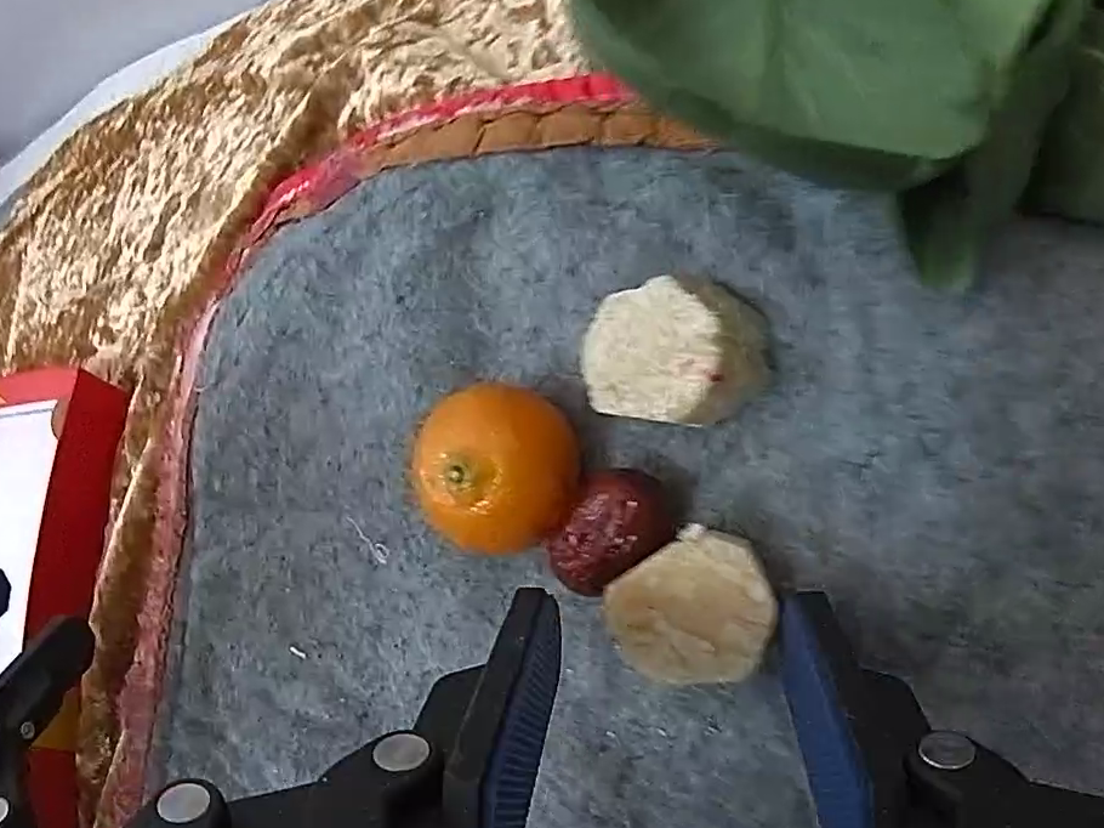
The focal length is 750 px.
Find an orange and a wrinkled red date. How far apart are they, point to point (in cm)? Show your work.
Orange: at (496, 457), depth ~ 13.8 cm
Wrinkled red date: at (618, 523), depth ~ 13.7 cm
Difference in the image plane ~ 2.6 cm
Depth difference = 13.8 - 13.7 = 0.1 cm
Straight-line distance = sqrt(difference in the image plane**2 + depth difference**2) = sqrt(2.6**2 + 0.1**2) = 2.6 cm
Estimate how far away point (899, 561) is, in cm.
12.2
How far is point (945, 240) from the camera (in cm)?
10.8
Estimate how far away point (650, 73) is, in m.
0.084
